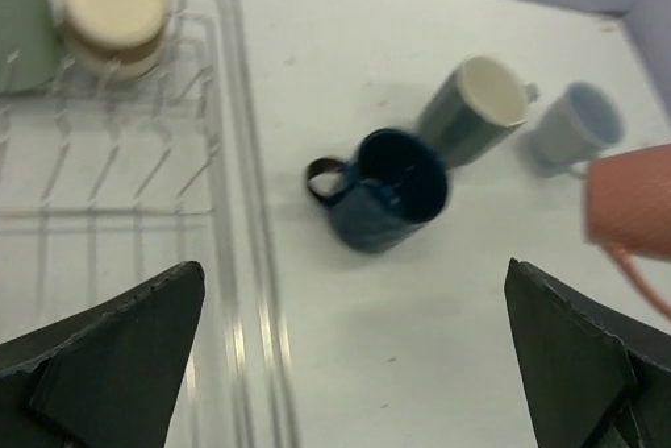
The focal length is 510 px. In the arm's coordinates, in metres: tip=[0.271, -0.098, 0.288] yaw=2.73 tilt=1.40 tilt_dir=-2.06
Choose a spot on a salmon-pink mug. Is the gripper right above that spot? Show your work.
Salmon-pink mug: pixel (646, 194)
Where the gripper would land: (202, 428)
Offset right in the picture ≈ 0.191 m
Offset up in the picture ≈ 0.102 m
Picture right, in the arm's axes = (cos(yaw), sin(yaw)) = (cos(2.73), sin(2.73)) = (-0.916, 0.400)
Picture up, in the arm's axes = (-sin(yaw), cos(yaw)) = (-0.400, -0.916)
Move = offset right × picture right + offset up × picture up = 0.191 × (-0.916, 0.400) + 0.102 × (-0.400, -0.916) = (-0.216, -0.017) m
Target = tip + move = (0.271, -0.098) + (-0.216, -0.017) = (0.055, -0.115) m
Length of the move = √((-0.216)² + (-0.017)²) = 0.217 m
Lined up (within 0.02 m)? 0.217 ≥ 0.02, so no
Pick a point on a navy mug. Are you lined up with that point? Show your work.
Navy mug: pixel (391, 189)
Where the gripper would land: (202, 428)
Offset right in the picture ≈ 0.138 m
Offset up in the picture ≈ 0.223 m
Picture right, in the arm's axes = (cos(yaw), sin(yaw)) = (cos(2.73), sin(2.73)) = (-0.916, 0.400)
Picture up, in the arm's axes = (-sin(yaw), cos(yaw)) = (-0.400, -0.916)
Move = offset right × picture right + offset up × picture up = 0.138 × (-0.916, 0.400) + 0.223 × (-0.400, -0.916) = (-0.216, -0.149) m
Target = tip + move = (0.271, -0.098) + (-0.216, -0.149) = (0.055, -0.247) m
Length of the move = √((-0.216)² + (-0.149)²) = 0.262 m
Lined up (within 0.02 m)? 0.262 ≥ 0.02, so no
